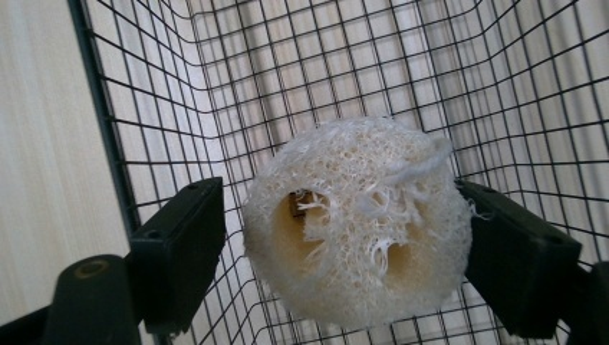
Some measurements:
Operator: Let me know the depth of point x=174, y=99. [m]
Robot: Point x=174, y=99 lies at roughly 0.171 metres from the camera.
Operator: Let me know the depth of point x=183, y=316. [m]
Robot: Point x=183, y=316 lies at roughly 0.070 metres from the camera.
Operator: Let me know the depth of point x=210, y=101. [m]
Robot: Point x=210, y=101 lies at roughly 0.169 metres from the camera.
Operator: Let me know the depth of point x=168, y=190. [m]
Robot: Point x=168, y=190 lies at roughly 0.173 metres from the camera.
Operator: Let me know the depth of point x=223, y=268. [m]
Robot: Point x=223, y=268 lies at roughly 0.171 metres from the camera.
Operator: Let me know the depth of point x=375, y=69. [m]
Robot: Point x=375, y=69 lies at roughly 0.161 metres from the camera.
